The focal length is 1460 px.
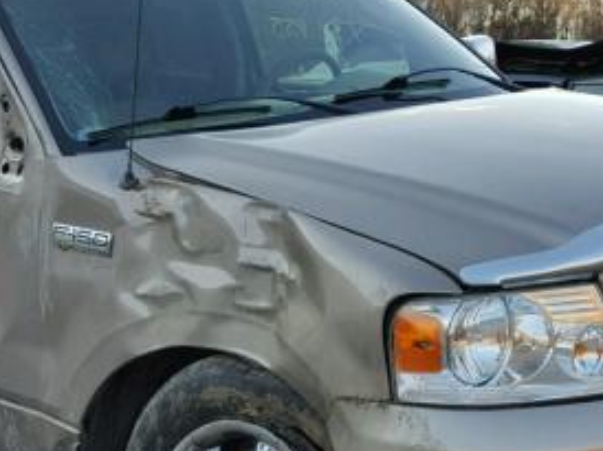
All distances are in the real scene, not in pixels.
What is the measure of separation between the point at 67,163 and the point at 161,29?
0.69 metres

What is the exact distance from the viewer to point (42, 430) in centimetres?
403

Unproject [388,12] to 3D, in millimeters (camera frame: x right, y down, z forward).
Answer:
(291, -720, 5005)

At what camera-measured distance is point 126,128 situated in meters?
4.03

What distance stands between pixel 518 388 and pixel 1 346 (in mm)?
1666

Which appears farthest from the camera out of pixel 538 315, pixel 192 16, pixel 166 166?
pixel 192 16

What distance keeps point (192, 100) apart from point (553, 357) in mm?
1507

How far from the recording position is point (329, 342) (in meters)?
3.24

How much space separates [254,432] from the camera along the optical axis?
3471mm

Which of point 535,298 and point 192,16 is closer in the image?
point 535,298

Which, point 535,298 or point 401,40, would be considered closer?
point 535,298

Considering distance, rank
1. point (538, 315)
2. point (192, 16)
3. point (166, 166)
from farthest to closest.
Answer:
point (192, 16) > point (166, 166) > point (538, 315)

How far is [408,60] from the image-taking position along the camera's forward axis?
476 cm

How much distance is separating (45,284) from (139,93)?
2.06 feet

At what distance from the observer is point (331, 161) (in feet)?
11.7

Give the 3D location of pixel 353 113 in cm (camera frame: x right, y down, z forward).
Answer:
(15, -32, 418)

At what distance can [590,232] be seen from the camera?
3.20 meters

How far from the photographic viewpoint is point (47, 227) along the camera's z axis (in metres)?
3.92

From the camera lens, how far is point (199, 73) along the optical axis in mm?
4298

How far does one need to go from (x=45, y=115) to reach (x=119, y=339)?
0.70 meters

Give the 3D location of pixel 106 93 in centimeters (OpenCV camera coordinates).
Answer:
(-55, -37, 413)

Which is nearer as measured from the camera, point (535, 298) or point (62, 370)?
point (535, 298)

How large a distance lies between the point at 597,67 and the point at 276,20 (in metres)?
4.60
